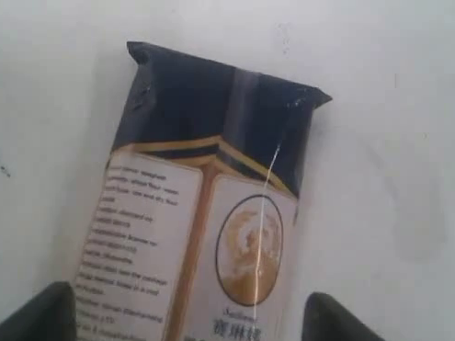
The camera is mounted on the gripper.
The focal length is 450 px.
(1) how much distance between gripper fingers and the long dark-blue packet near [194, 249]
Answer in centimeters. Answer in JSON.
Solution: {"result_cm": 6.9}
